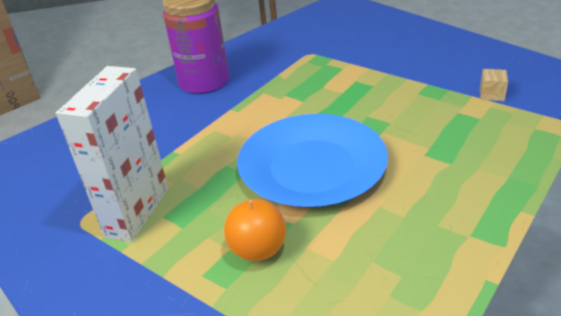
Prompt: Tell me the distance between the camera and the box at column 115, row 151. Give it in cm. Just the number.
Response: 58.7

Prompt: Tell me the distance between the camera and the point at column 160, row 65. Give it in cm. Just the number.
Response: 264.4

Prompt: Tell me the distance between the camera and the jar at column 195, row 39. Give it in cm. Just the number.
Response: 83.1

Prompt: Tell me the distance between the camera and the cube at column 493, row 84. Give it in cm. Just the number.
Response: 79.4

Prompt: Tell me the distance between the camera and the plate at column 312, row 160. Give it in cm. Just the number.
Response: 72.7

